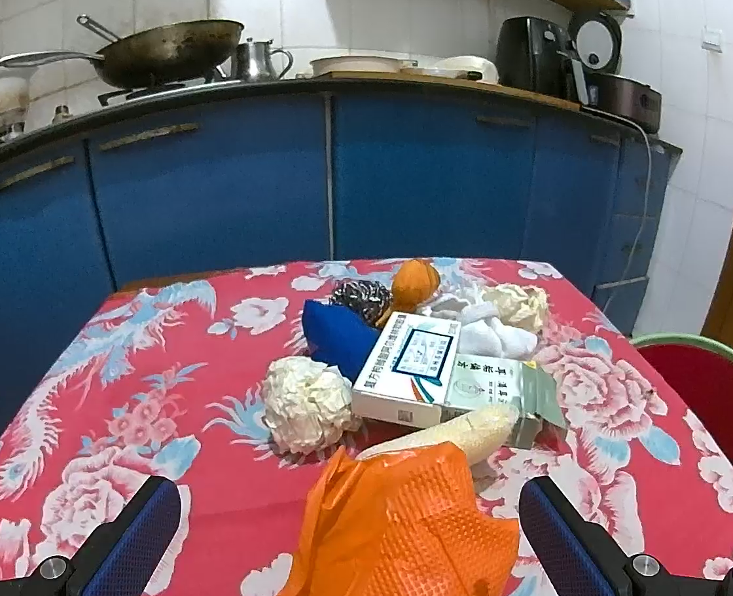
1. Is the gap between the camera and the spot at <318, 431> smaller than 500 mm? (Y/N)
Y
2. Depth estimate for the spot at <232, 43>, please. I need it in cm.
67.4 cm
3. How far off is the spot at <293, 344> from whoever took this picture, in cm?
33.2 cm
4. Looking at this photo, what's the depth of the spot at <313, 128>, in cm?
61.3 cm
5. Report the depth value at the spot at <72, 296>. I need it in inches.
20.8 in
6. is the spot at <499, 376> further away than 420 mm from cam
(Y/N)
N
